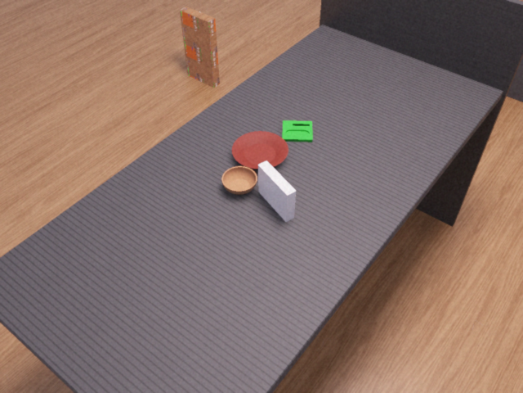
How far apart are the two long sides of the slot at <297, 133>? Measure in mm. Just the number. 28
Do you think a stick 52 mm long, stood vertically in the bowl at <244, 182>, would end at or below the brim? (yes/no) no
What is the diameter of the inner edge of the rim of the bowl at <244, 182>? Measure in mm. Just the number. 77
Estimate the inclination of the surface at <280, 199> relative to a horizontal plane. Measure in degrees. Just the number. 90
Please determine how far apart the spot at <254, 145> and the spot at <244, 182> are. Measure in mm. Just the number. 140
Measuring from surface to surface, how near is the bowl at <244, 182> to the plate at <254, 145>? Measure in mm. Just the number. 14
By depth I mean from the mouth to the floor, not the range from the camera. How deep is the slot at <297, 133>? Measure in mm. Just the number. 5
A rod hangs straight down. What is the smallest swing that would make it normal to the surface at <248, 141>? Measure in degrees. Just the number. 27
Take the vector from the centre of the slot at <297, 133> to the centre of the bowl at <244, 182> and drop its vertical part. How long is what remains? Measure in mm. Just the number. 240
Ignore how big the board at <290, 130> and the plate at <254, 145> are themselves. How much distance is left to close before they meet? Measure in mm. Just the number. 12
